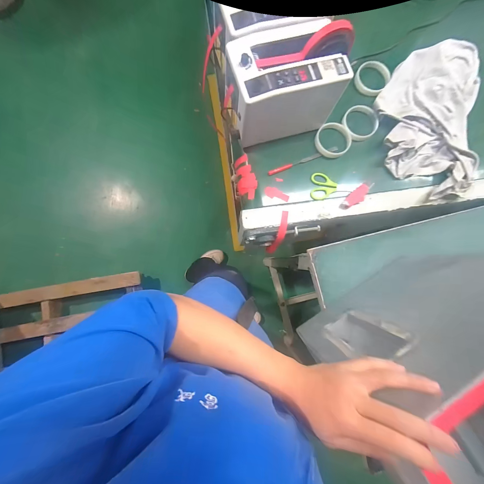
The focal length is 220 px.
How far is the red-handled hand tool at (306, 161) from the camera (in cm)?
53.5
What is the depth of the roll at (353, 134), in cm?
54.2
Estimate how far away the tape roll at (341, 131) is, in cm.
53.8
